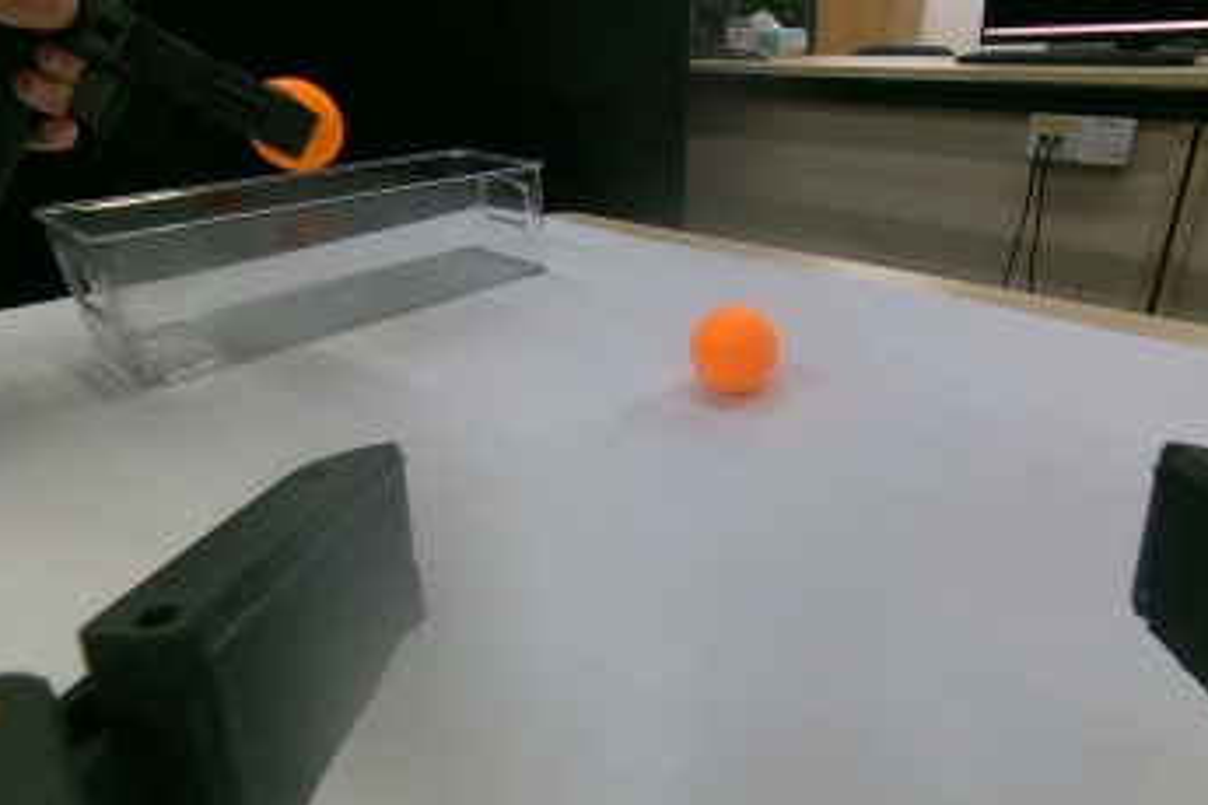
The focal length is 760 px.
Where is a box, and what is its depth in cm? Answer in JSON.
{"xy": [232, 271], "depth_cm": 37.2}
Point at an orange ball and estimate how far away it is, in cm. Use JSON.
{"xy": [733, 348], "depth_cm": 33.1}
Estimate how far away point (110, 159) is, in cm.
71.8
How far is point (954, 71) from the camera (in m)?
1.409
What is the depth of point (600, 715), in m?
0.189
